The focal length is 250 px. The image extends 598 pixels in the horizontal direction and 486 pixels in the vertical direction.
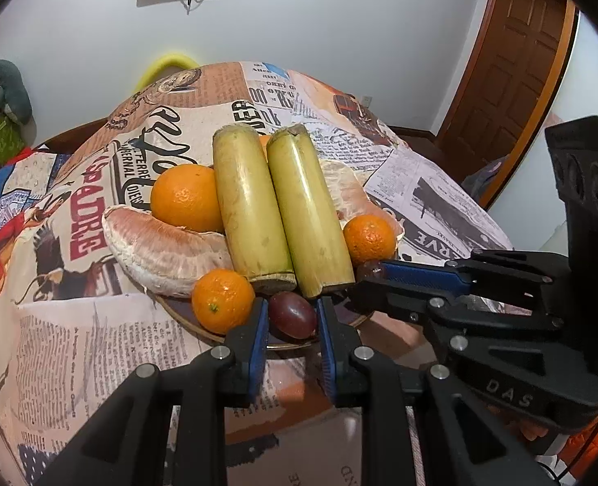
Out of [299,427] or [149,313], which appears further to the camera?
[149,313]

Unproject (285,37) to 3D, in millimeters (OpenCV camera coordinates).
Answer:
(-66, -1103, 1013)

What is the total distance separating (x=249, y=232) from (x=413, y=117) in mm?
2220

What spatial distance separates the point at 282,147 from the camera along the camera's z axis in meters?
0.150

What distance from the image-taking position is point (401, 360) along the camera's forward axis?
141 mm

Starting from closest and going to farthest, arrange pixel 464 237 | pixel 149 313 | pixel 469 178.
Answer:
pixel 149 313 → pixel 464 237 → pixel 469 178

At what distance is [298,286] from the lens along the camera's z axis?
0.147m

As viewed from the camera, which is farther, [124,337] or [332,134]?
[332,134]

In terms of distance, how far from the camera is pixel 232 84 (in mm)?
388

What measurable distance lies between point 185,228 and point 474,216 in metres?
0.358

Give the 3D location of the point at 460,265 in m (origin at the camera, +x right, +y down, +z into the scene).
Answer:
(0.094, 0.013, 0.124)

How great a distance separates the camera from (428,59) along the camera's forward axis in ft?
4.358

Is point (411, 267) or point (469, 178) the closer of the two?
point (411, 267)

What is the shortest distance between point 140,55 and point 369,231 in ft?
4.503

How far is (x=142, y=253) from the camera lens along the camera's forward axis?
0.121m

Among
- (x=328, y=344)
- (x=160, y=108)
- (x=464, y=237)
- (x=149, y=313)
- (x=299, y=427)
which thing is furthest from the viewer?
(x=160, y=108)

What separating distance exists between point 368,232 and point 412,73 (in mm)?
1966

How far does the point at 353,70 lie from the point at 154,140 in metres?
1.523

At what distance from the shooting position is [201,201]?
15.3cm

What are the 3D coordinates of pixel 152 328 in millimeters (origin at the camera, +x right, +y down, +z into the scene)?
(-88, 52, 126)

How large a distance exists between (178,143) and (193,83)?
0.196 m

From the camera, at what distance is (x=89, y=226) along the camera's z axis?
0.528 ft

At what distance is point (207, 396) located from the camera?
5.7 cm
